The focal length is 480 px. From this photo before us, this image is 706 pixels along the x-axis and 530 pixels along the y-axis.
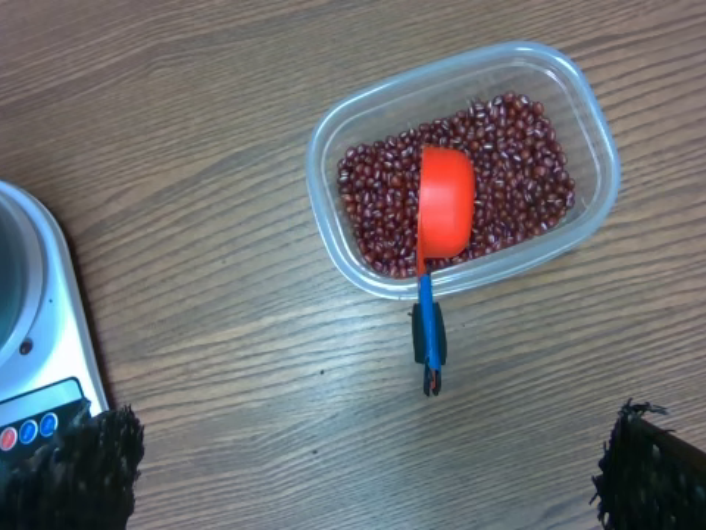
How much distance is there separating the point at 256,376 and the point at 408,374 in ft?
0.331

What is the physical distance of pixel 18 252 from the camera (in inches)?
11.76

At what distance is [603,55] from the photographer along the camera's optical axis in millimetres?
320

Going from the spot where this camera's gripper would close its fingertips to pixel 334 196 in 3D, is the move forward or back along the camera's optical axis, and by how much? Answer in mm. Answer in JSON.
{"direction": "forward", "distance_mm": 177}

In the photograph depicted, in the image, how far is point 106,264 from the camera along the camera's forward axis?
0.345 meters

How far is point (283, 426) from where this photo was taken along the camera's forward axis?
0.317m

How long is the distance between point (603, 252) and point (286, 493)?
26.0 centimetres

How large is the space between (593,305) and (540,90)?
0.139 metres

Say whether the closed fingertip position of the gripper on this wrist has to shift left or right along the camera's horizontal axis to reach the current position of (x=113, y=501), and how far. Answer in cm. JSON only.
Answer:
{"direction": "left", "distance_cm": 4.7}

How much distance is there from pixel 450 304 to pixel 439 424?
78mm

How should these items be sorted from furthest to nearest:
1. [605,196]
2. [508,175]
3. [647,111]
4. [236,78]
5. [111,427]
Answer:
[236,78]
[647,111]
[508,175]
[605,196]
[111,427]

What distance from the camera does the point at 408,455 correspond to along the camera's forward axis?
305 millimetres

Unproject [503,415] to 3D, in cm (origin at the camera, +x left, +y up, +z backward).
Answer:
(-9.7, -9.6, -30.0)

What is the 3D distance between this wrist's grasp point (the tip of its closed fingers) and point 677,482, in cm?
5.1

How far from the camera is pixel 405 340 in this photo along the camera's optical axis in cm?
31.4

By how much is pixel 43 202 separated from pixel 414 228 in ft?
0.891

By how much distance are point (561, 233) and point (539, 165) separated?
0.060m

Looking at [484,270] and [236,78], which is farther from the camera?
[236,78]

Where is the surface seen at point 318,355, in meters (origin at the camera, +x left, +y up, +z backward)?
(0.022, -0.060, -0.319)

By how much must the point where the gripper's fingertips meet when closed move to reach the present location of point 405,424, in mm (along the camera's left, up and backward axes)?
(-29, -69, -213)

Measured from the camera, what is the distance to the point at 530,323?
305 mm

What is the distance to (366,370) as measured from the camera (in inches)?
12.38

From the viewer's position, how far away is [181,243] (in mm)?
340

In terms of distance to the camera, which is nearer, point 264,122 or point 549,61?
point 549,61

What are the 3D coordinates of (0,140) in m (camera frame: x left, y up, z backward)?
(0.262, 0.093, -0.367)

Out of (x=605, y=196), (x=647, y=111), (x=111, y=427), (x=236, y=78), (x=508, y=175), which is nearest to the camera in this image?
(x=111, y=427)
